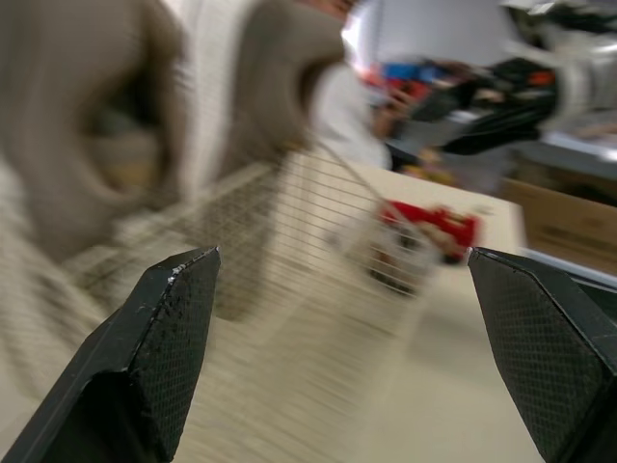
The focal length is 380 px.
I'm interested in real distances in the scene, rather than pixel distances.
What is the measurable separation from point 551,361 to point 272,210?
27.4cm

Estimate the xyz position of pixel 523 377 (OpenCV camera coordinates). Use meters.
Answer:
(0.043, 0.029, 0.076)

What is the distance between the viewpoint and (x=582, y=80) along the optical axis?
30.2 cm

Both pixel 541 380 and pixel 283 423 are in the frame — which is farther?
pixel 283 423

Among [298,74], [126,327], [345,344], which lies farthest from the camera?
[345,344]

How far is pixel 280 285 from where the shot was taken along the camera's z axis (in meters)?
0.443

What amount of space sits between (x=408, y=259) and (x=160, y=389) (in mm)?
400

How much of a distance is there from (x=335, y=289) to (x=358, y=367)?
110 mm

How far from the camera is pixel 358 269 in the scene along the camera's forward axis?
490 mm

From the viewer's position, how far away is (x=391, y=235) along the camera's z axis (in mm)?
465

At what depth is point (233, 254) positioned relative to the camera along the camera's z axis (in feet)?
1.032

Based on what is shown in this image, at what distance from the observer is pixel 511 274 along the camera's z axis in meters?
0.081

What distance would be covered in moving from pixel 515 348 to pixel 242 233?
0.252 metres

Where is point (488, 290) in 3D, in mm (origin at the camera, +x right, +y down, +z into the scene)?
(44, 15, 93)

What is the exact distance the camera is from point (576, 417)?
0.198 feet

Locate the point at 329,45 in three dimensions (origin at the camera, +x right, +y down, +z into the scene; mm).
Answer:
(13, -129, 263)

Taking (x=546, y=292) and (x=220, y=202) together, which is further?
(x=220, y=202)

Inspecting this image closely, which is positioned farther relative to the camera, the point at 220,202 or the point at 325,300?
the point at 325,300

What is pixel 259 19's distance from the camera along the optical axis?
0.825ft

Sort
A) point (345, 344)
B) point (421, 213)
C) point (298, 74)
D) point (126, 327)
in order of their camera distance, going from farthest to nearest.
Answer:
point (421, 213) > point (345, 344) > point (298, 74) > point (126, 327)

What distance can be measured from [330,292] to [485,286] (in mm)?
355

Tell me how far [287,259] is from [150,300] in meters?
0.422

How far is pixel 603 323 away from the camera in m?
0.061
